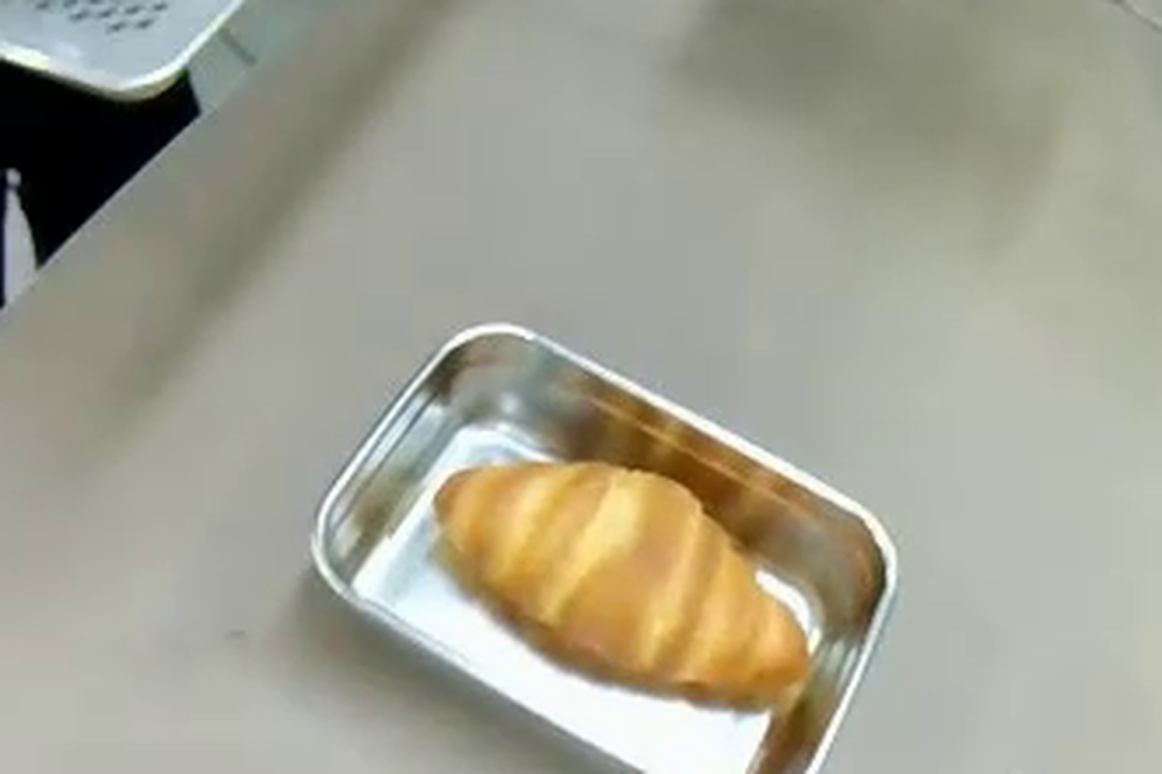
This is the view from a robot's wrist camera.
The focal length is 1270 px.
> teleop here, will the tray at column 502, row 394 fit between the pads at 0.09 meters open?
nope
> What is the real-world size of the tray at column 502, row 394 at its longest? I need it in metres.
0.192 meters
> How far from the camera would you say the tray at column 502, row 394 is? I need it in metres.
0.485 meters
